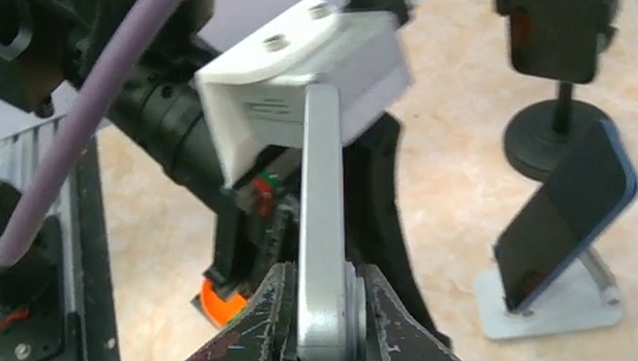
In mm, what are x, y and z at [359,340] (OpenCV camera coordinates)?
(7, 28, 105)

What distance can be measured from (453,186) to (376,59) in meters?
0.45

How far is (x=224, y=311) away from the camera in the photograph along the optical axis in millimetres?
538

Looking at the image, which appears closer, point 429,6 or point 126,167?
point 126,167

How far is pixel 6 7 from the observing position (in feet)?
0.84

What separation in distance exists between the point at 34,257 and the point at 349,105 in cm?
55.0

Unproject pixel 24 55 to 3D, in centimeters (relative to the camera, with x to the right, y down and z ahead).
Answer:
(-12.1, -5.2, 25.4)

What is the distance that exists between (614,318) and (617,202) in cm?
15.0

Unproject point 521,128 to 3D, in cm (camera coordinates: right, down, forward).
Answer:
(21.0, -5.3, 61.6)

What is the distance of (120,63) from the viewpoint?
0.14 m

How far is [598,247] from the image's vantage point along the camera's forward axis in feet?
1.69

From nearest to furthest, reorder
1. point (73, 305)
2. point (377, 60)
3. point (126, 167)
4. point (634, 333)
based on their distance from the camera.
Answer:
1. point (377, 60)
2. point (634, 333)
3. point (73, 305)
4. point (126, 167)

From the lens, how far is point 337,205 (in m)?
0.11

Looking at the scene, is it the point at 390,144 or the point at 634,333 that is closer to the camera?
the point at 390,144

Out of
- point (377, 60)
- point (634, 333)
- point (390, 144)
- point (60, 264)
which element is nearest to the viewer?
point (377, 60)

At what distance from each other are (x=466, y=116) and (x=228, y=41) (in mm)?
381

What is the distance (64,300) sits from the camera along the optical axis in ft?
2.05

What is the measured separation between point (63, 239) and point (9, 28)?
0.48 meters

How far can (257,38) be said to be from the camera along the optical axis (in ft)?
0.59

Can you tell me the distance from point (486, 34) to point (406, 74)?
2.083ft

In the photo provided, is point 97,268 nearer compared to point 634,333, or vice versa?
point 634,333

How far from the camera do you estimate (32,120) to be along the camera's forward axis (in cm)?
86.5

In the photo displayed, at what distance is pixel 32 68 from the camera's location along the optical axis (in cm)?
26.2
